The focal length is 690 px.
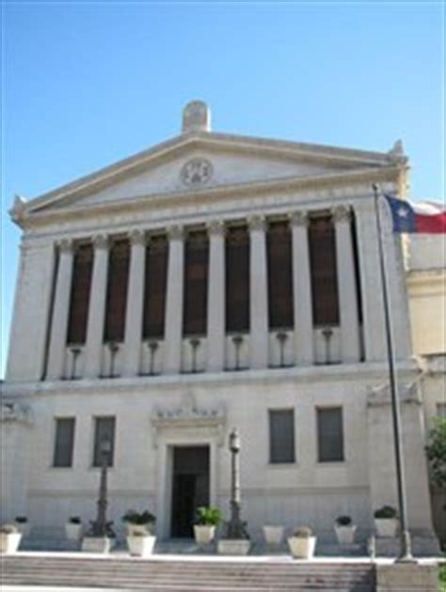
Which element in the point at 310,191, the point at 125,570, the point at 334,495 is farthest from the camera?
the point at 310,191

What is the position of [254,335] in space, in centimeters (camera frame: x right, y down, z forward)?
(139, 176, 3022)

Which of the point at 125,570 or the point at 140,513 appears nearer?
the point at 125,570

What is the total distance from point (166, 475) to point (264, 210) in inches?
509

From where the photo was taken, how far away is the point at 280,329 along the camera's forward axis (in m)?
30.3

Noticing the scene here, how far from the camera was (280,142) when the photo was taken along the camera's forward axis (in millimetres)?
33031

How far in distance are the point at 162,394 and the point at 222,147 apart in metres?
12.7

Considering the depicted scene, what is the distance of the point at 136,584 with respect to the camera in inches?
764

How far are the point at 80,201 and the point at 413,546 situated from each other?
75.1 ft

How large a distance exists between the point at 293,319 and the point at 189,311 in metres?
4.93

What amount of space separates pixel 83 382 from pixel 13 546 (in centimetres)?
896

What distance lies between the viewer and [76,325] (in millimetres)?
33469

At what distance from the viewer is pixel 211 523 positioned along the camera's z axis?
83.5 feet

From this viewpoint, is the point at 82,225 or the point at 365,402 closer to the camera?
the point at 365,402

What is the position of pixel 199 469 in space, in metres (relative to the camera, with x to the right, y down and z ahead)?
(-1.01, 7.62, 30.09)

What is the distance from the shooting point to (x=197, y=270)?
107 ft

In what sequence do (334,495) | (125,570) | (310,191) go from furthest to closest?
(310,191) > (334,495) > (125,570)

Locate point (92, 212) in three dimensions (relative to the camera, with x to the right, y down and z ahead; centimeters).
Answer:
(-664, -424, 3494)

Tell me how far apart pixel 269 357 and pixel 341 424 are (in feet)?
13.9

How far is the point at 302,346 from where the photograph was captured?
29.5 meters

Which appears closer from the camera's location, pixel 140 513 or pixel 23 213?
pixel 140 513

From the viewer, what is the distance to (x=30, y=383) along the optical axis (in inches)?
1272

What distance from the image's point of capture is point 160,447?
2962 centimetres
